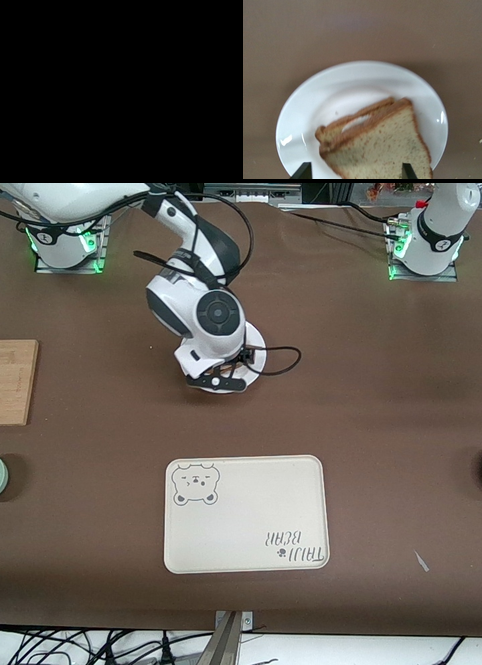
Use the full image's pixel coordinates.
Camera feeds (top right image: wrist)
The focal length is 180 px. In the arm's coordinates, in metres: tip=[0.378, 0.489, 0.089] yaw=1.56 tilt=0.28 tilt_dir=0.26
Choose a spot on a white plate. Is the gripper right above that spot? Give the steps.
White plate: at (355, 83)
Where the gripper would land: (357, 143)
Gap right in the image ≈ 0.000 m
Gap up in the image ≈ 0.063 m
Image right, in the arm's axes = (cos(yaw), sin(yaw)) = (cos(1.56), sin(1.56)) = (0.011, 1.000)
Image up, in the arm's axes = (-sin(yaw), cos(yaw)) = (-1.000, 0.011)
Move = gap right × image right + gap up × image up = 0.000 × (0.011, 1.000) + 0.063 × (-1.000, 0.011) = (-0.063, 0.001) m
New position = tip + move = (0.378, 0.489) + (-0.063, 0.001) = (0.315, 0.490) m
Distance to move = √((-0.063)² + 0.001²) = 0.063 m
Lined up (within 0.02 m)? 0.063 ≥ 0.02, so no
